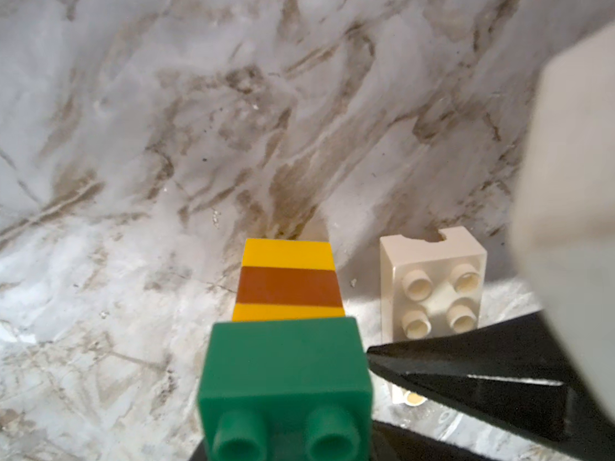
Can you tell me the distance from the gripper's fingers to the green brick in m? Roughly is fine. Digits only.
0.04

